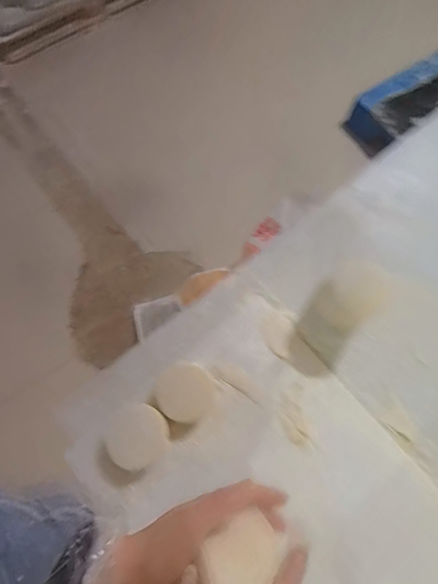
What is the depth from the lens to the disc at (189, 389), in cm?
42.4
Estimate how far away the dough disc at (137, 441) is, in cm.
40.4
